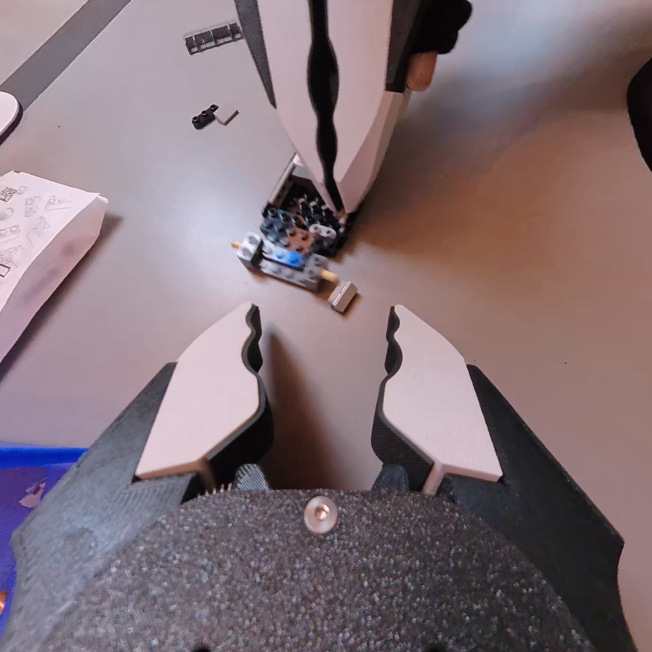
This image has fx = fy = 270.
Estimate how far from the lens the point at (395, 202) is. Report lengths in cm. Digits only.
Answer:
17.0
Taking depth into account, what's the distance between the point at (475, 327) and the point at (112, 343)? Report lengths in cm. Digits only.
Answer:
20.1
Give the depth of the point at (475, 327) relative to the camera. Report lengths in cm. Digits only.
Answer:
14.2
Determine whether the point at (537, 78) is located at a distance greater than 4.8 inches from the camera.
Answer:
Yes
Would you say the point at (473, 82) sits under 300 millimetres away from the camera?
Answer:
Yes
